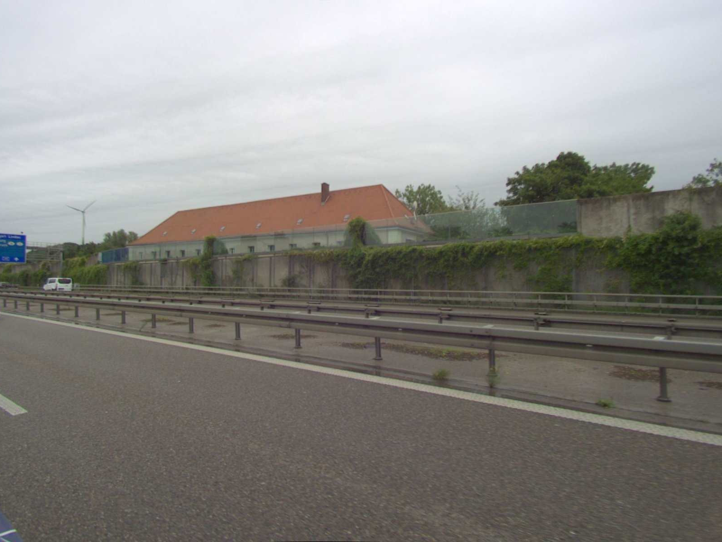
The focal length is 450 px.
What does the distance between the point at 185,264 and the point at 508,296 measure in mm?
35394

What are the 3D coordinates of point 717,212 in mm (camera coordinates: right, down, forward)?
(16721, -2678, 22565)

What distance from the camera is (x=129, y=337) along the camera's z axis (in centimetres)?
1053

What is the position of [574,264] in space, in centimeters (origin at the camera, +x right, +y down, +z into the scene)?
(1151, -32, 2538)

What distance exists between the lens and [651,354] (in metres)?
5.16

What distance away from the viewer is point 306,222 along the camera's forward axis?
2002 inches

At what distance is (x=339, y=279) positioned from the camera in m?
35.9

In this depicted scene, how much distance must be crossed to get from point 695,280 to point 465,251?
1130 centimetres

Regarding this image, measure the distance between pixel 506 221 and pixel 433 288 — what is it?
9748mm

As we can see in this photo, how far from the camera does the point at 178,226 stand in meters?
64.3

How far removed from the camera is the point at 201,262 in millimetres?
46819

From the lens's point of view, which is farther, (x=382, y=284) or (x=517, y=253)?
(x=382, y=284)

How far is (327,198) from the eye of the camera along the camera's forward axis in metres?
52.6

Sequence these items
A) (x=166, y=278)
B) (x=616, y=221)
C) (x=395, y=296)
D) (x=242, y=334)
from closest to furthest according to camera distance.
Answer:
(x=242, y=334) < (x=616, y=221) < (x=395, y=296) < (x=166, y=278)

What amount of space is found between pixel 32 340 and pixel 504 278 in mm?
24042

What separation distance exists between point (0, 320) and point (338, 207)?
3797cm

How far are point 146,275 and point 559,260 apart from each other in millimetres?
48611

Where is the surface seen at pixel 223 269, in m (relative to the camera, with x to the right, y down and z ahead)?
(-14.28, -0.09, 45.55)

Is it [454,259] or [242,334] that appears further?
[454,259]

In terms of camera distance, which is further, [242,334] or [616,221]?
[616,221]

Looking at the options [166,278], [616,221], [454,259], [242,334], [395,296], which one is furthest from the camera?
[166,278]

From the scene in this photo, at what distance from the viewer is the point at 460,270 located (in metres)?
29.3

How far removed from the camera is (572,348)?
18.5ft
